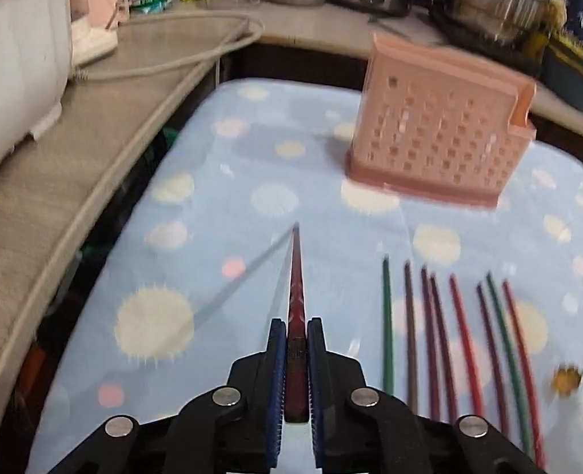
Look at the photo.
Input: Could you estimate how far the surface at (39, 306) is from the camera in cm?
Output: 17.5 centimetres.
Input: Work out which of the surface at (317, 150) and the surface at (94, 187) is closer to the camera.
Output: The surface at (94, 187).
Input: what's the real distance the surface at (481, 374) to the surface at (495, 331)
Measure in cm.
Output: 4.5 centimetres.
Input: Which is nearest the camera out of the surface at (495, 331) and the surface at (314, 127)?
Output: The surface at (495, 331).
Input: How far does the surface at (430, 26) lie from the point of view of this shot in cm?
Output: 80.0 centimetres.
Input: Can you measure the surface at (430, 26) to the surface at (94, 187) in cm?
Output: 95.4 centimetres.
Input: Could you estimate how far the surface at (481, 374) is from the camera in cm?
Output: 23.0 centimetres.
